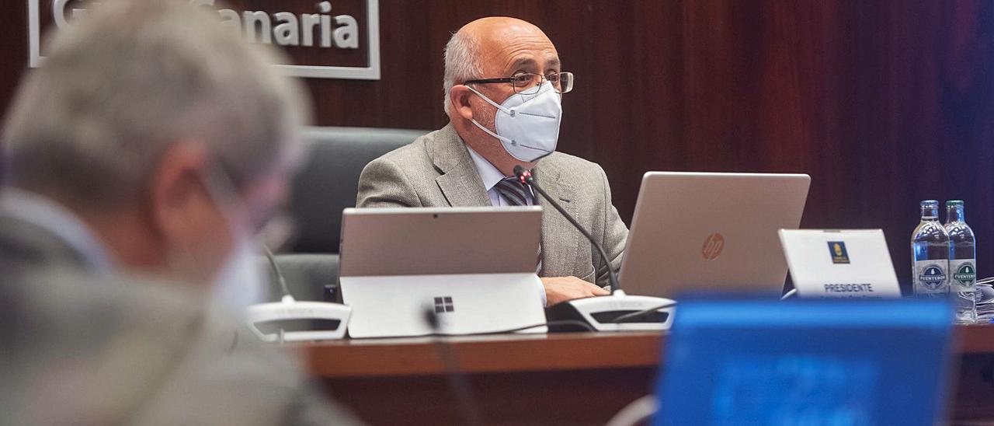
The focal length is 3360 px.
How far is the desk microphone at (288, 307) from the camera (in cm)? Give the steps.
Opposite edges: (265, 256), (350, 317)
Real size across the view ≈ 12.7 cm
Apparent size = √((350 - 265)² + (317 - 256)²) = 105 px
Depth = focal length × real size / apparent size = 3360 × 12.7 / 105 = 406.4 cm
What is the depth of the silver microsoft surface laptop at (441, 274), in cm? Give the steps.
Opposite edges: (338, 271), (536, 264)
Real size across the view ≈ 24.3 cm
Apparent size = √((536 - 338)² + (271 - 264)²) = 198 px
Depth = focal length × real size / apparent size = 3360 × 24.3 / 198 = 412.4 cm
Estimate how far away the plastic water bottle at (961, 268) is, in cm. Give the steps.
Opposite edges: (957, 199), (966, 323)
Real size across the view ≈ 16.2 cm
Apparent size = √((966 - 957)² + (323 - 199)²) = 124 px
Depth = focal length × real size / apparent size = 3360 × 16.2 / 124 = 439.0 cm
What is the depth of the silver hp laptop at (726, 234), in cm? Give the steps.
Opposite edges: (631, 224), (799, 227)
Real size across the view ≈ 21.6 cm
Apparent size = √((799 - 631)² + (227 - 224)²) = 168 px
Depth = focal length × real size / apparent size = 3360 × 21.6 / 168 = 432.0 cm
